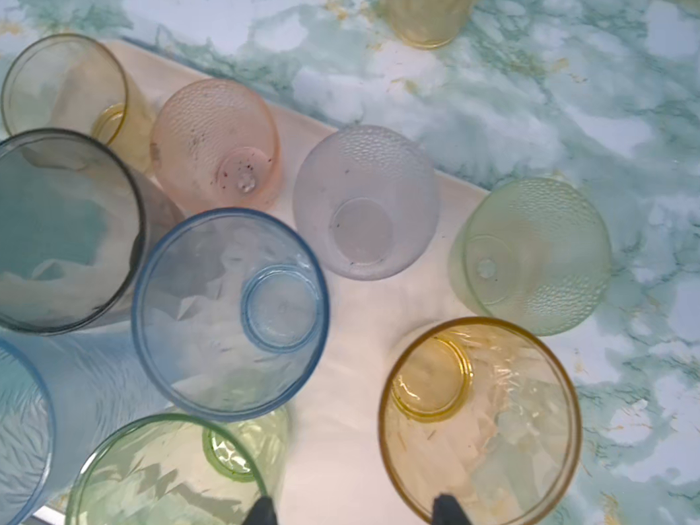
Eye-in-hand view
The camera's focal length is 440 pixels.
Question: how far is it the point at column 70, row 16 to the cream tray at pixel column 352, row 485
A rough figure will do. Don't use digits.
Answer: thirty-nine centimetres

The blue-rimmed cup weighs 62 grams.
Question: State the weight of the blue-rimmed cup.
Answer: The blue-rimmed cup weighs 62 grams.

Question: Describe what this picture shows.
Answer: Several translucent cups in various colours stand on a pale surface over a green-and-white marbled tabletop, with dark gripper tips at the bottom edge.

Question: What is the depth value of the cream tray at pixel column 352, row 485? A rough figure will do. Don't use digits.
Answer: thirty-one centimetres

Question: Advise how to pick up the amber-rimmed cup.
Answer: Grip its side gently.

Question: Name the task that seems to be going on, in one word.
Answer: Sorting

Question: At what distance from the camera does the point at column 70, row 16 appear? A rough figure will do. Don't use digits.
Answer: thirty-five centimetres

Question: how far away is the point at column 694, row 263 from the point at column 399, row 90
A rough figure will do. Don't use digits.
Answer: twenty-five centimetres

